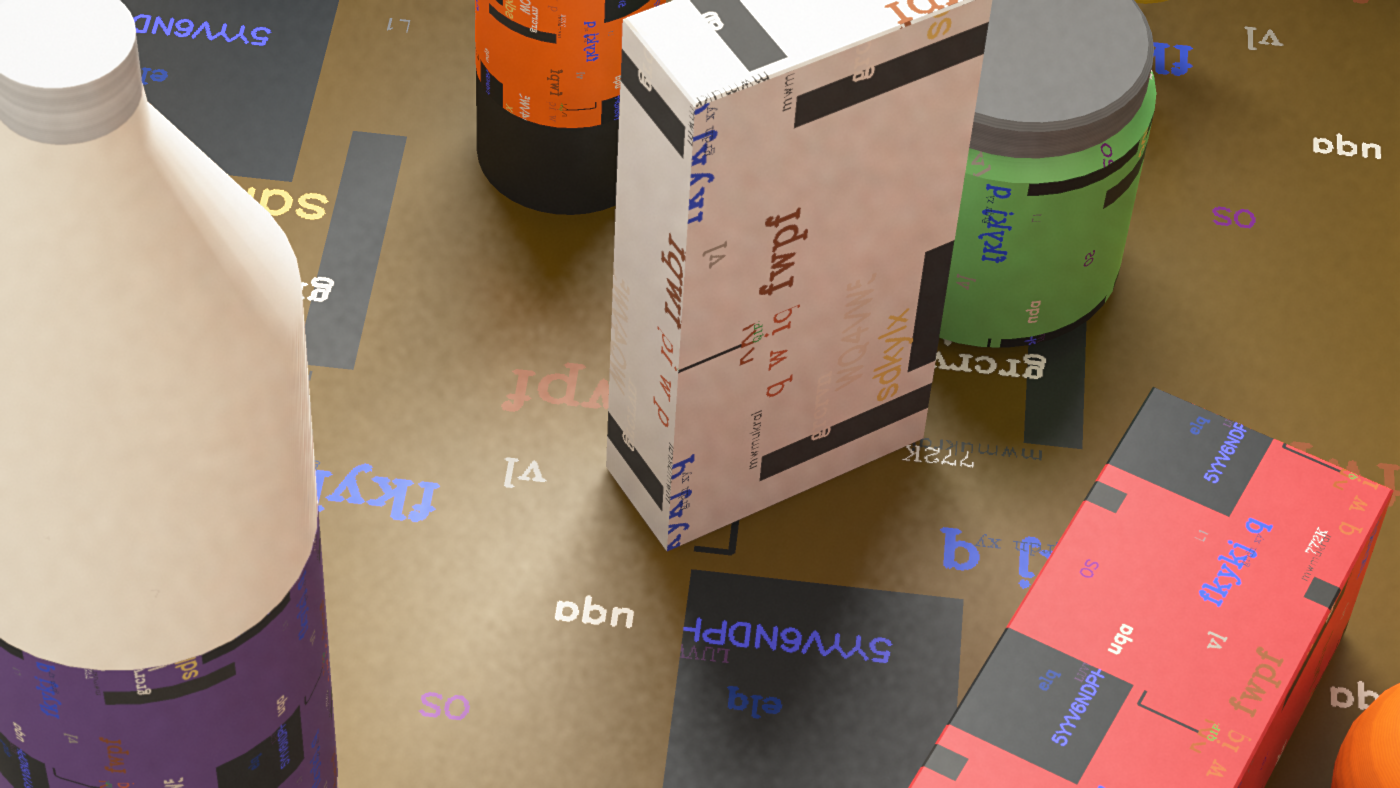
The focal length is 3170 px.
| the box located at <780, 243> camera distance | 86.3 centimetres |
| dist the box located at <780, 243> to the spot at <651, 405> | 7.3 centimetres |
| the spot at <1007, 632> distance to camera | 84.6 centimetres |
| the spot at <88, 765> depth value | 75.1 centimetres |
